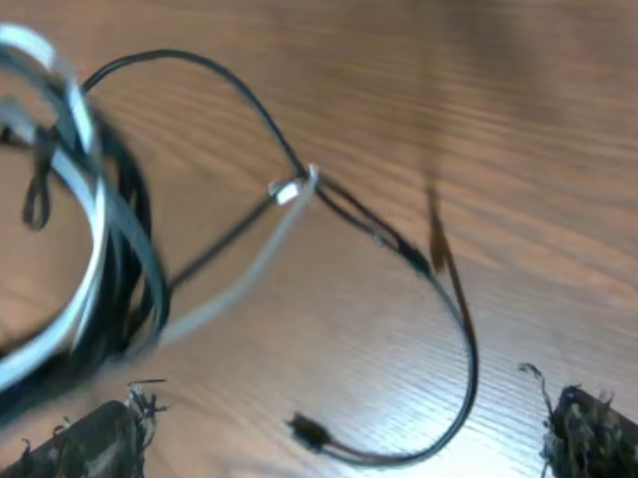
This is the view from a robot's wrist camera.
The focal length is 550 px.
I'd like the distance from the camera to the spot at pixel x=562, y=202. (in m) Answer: ~0.316 metres.
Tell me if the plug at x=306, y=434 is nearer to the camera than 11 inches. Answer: No.
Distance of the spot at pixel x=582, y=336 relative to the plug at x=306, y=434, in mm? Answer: ~200 millimetres.
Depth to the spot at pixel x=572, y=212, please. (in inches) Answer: ~12.3 inches.
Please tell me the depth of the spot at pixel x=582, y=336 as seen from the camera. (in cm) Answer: ~30.2 centimetres.
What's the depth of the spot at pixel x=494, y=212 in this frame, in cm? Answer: ~33.7 centimetres.
